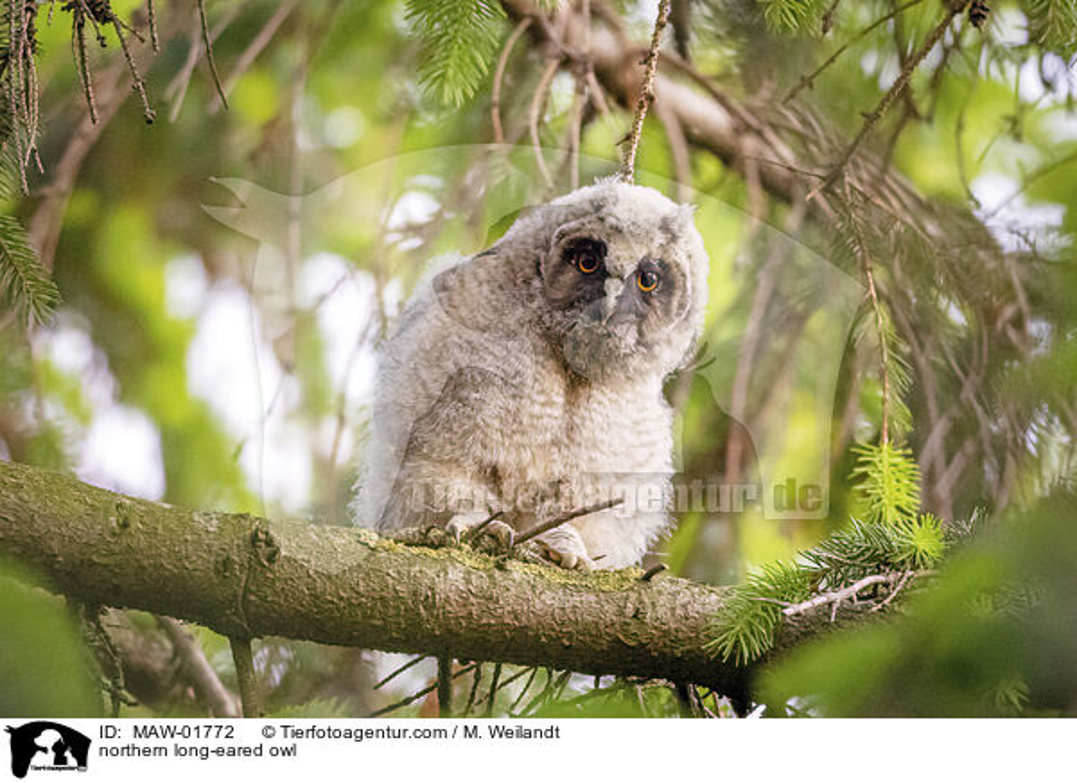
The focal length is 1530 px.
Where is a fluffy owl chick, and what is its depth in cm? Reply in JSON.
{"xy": [542, 378], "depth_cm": 87.4}
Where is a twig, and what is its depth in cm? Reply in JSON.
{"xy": [876, 315], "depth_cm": 87.3}
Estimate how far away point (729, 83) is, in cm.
87.7
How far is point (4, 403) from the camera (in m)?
0.830
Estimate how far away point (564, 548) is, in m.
0.864
